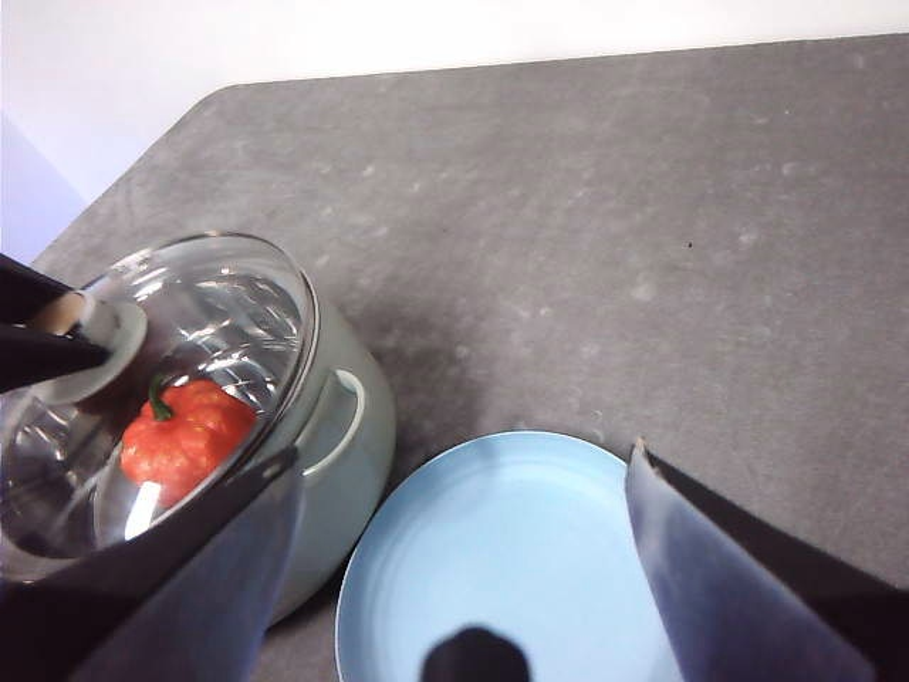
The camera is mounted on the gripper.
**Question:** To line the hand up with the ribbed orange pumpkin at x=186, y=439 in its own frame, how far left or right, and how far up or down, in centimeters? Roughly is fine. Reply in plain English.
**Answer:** To center the ribbed orange pumpkin at x=186, y=439 on the tool axis, the gripper moves 16 centimeters left and 12 centimeters down.

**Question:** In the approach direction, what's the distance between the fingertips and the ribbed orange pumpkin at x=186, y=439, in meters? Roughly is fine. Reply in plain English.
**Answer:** The forward offset of the ribbed orange pumpkin at x=186, y=439 from the gripper's fingertips along the gripper's pointing direction is 0.22 meters.

